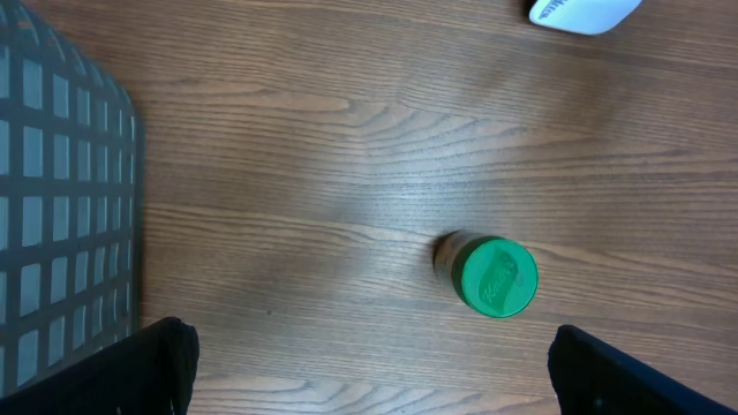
The gripper's remaining advance to be level with the green lid is 17.9 cm.
Aligning the TCP with the green lid requires a shift to the right.
